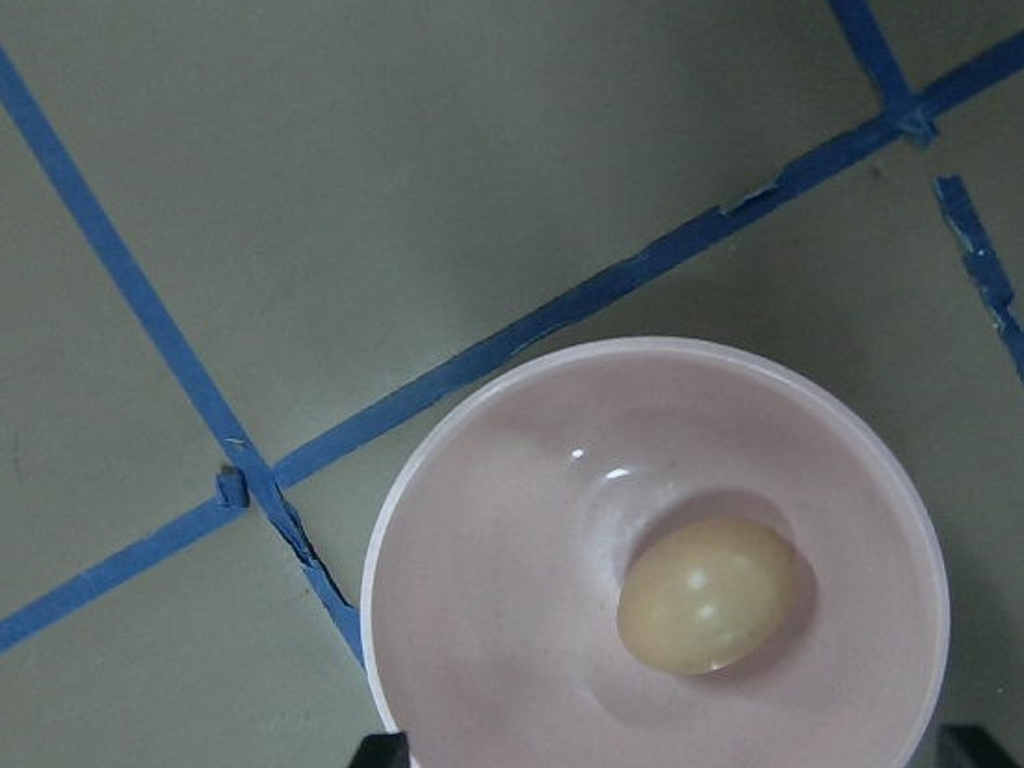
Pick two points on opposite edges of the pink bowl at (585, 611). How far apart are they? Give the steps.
Real size ≈ 14.8 cm
Edge pixels: (363, 611), (946, 611)
Size in pixels = 946 - 363 = 583 px
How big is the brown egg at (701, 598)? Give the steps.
Real size ≈ 5.9 cm
Edge pixels: (627, 648), (786, 542)
Size in pixels = sqrt((786 - 627)^2 + (648 - 542)^2) = 191 px
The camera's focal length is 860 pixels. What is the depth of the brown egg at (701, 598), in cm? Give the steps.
Distance = focal length * real size / size in pixels = 860 * 5.9 / 191 = 26.6 cm
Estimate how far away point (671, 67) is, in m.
0.261
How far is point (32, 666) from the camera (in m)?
0.303
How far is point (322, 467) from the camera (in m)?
0.287
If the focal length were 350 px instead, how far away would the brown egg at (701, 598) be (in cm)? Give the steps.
Distance = focal length * real size / size in pixels = 350 * 5.9 / 191 = 10.8 cm
